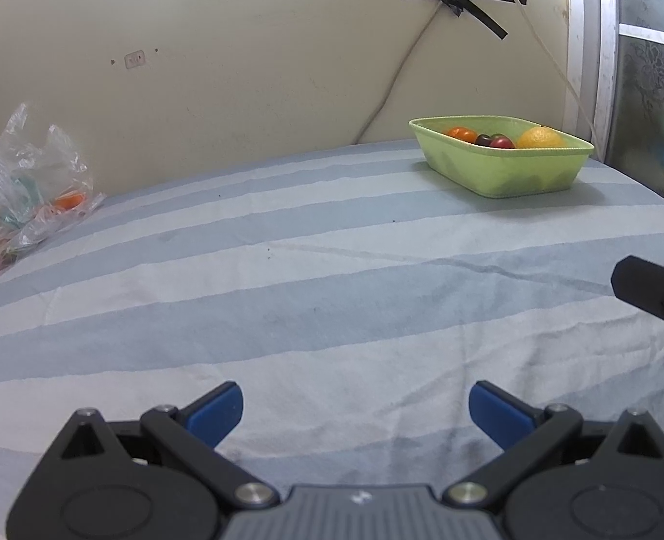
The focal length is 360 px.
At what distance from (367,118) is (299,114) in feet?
0.349

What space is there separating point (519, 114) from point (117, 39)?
692 mm

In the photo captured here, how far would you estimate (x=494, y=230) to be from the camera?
26.8cm

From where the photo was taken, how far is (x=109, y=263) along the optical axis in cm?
30.7

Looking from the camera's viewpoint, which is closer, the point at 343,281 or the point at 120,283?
the point at 343,281

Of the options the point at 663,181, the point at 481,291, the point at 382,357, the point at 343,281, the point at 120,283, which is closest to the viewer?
the point at 382,357

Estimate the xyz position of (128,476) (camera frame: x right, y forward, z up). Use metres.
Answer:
(-0.043, 0.057, -0.041)

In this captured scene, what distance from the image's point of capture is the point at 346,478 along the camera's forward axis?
0.131 meters

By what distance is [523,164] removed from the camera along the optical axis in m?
0.284

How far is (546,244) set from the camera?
0.808 feet

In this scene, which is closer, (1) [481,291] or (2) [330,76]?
(1) [481,291]

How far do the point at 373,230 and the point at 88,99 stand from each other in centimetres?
52.0

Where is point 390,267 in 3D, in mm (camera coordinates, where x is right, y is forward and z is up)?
(40, 244, 2)

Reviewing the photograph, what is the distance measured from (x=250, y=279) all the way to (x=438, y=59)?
1.570 ft

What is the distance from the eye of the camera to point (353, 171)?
417 millimetres

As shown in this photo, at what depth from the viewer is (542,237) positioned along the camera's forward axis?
0.256 m

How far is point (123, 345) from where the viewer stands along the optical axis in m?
0.210

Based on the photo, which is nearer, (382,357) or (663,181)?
(382,357)

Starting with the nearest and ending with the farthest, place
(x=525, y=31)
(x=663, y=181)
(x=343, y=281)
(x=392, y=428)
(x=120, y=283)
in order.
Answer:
(x=392, y=428) → (x=343, y=281) → (x=120, y=283) → (x=663, y=181) → (x=525, y=31)

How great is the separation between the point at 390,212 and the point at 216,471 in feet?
0.892

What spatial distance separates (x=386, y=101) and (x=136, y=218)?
0.403m

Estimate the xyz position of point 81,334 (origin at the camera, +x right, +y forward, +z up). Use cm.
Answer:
(-19.3, 22.5, -4.4)

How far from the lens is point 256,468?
13.8 centimetres
